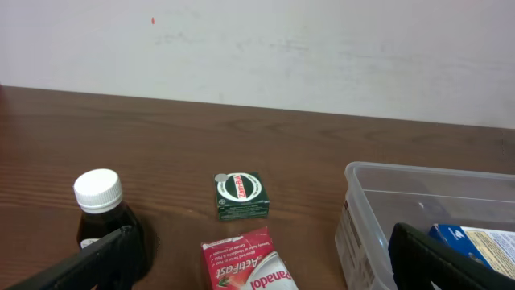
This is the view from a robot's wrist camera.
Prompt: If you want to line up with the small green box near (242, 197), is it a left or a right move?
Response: Left for the small green box near (242, 197).

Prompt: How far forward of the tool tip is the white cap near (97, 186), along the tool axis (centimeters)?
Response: Around 8.7 centimeters to go.

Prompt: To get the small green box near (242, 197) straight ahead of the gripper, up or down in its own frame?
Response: In the end effector's frame, pointing straight at the small green box near (242, 197) requires the gripper to move down.

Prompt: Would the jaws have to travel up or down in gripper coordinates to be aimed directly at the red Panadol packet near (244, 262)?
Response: In the tool frame, the vertical direction toward the red Panadol packet near (244, 262) is down.

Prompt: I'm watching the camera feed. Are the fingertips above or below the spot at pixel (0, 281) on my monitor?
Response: The fingertips appear above the spot at pixel (0, 281) in the 2D image.

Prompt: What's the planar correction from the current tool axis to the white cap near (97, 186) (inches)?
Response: To center the white cap near (97, 186) on the tool axis, the gripper moves 4.7 inches to the left and 1.5 inches down.

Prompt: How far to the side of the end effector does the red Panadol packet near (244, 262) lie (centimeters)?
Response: That's 1.3 centimeters to the left.

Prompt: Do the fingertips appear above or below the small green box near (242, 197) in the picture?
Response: In the picture, the fingertips are below the small green box near (242, 197).

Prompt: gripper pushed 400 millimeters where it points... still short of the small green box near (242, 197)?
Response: No.

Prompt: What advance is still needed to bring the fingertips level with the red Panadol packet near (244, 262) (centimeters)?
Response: Looks like 9.3 centimeters.

